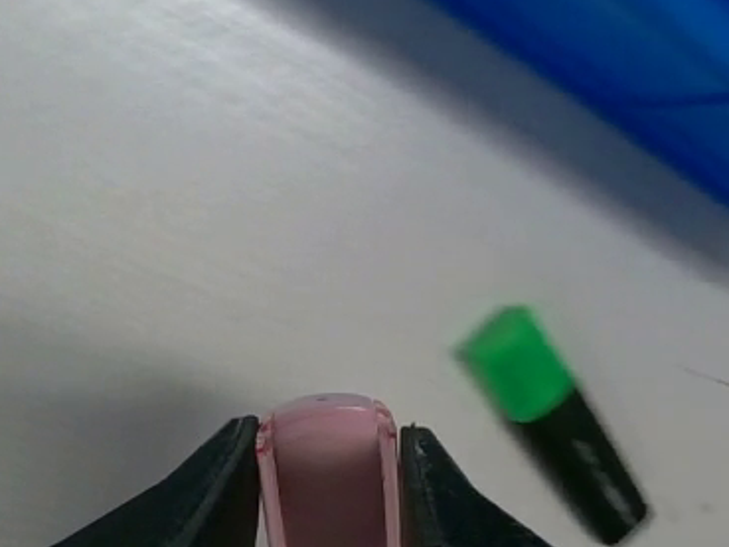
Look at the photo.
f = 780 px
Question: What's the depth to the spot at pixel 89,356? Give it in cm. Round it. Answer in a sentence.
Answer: The depth of the spot at pixel 89,356 is 23 centimeters.

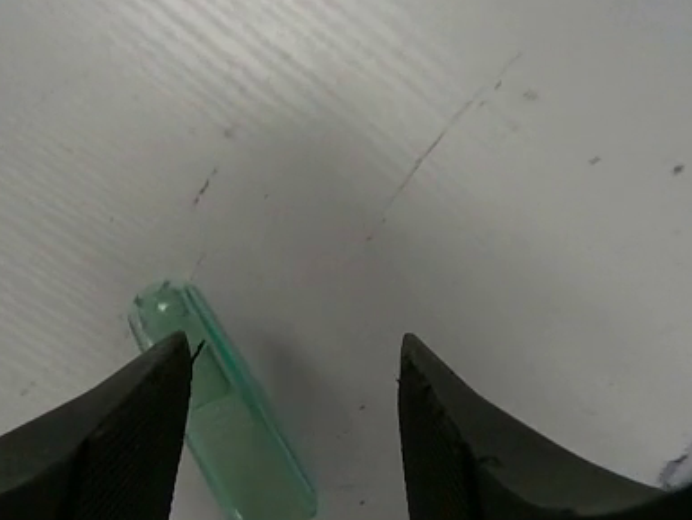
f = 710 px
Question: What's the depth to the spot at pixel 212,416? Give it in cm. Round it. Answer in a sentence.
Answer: The depth of the spot at pixel 212,416 is 21 centimeters.

